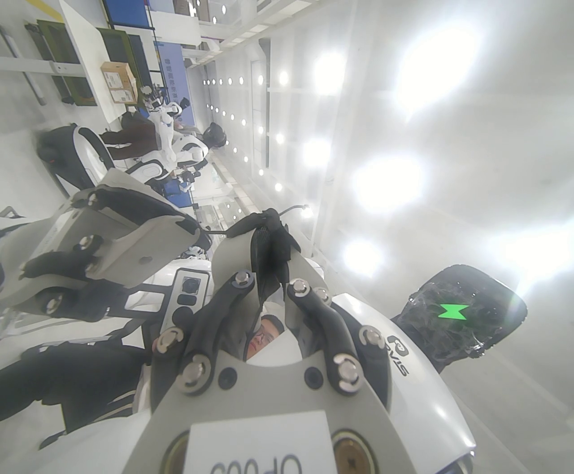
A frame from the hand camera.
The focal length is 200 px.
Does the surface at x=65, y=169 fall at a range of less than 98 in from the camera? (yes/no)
Yes.
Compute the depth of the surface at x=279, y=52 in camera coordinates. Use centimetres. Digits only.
583.4
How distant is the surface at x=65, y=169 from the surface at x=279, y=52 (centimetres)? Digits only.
663.9
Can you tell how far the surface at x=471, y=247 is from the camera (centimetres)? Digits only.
371.6
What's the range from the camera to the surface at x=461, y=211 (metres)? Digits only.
3.679
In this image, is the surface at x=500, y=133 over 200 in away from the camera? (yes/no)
No.
